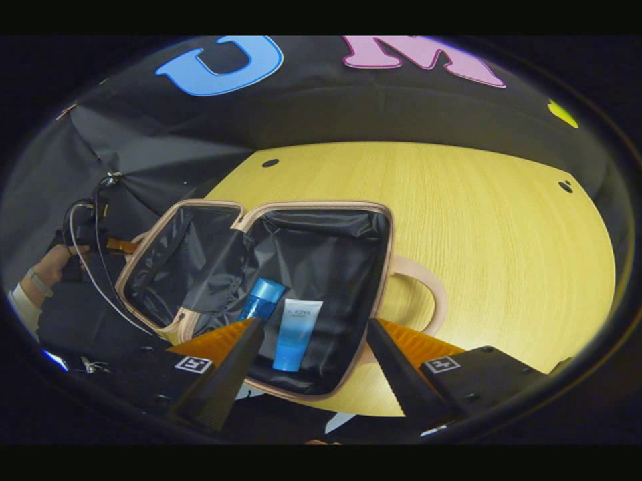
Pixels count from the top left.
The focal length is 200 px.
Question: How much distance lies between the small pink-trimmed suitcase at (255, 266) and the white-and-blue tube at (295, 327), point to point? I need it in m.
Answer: 0.13 meters

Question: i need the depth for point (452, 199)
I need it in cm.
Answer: 32 centimeters

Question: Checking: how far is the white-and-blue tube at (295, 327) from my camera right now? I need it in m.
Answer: 0.24 meters

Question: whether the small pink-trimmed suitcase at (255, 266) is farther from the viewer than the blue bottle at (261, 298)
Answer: Yes

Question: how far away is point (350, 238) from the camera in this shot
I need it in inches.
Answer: 12 inches

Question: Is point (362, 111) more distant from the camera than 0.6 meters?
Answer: No

